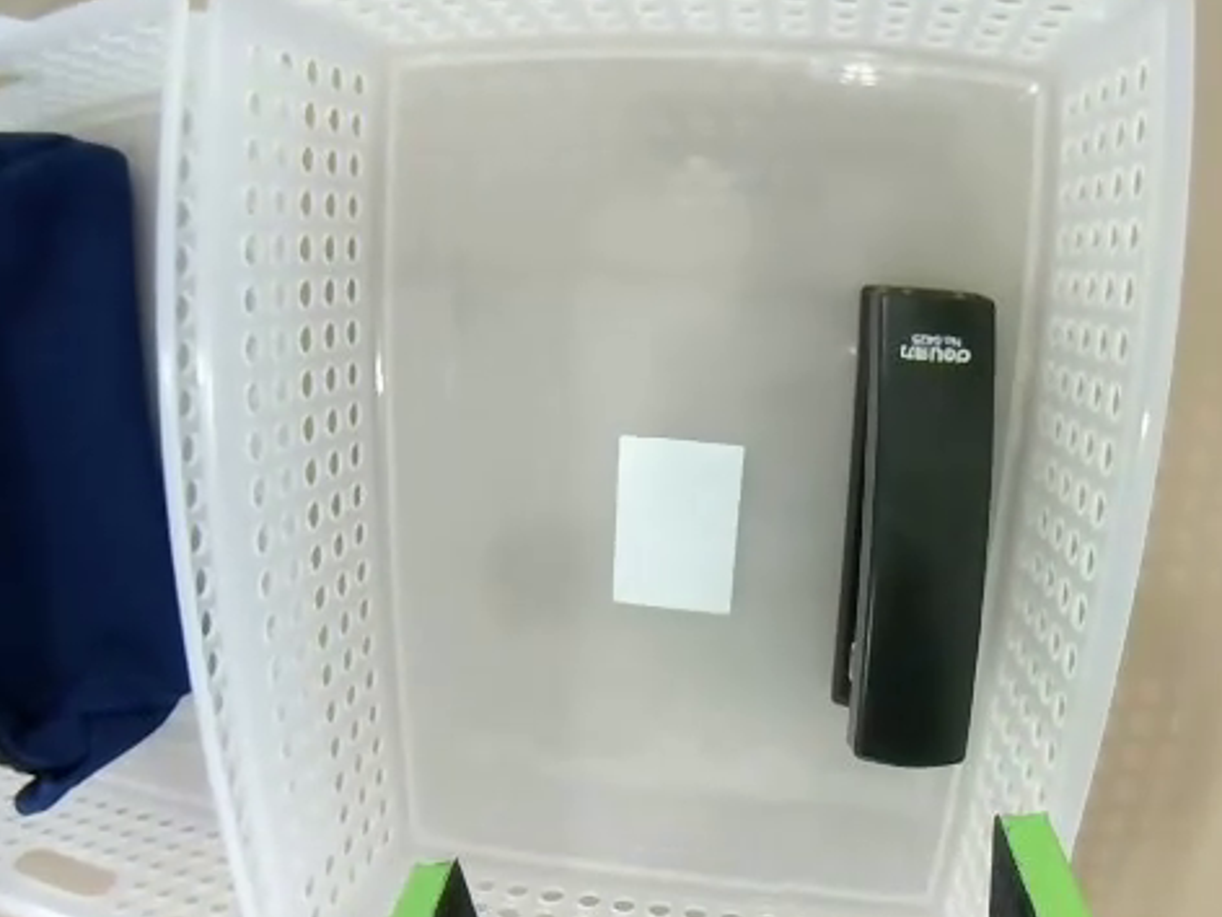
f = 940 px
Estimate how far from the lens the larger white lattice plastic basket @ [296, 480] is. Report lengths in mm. That's 238 mm.
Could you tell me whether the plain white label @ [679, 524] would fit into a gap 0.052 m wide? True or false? True.
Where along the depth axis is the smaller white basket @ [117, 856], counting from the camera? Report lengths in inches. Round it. 12 in from the camera.
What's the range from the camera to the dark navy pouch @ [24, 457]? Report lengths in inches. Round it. 9 in or so.
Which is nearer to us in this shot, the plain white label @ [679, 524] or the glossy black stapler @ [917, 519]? The glossy black stapler is closer to the camera.
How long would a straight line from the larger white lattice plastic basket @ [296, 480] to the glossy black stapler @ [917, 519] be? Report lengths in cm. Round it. Around 16 cm.
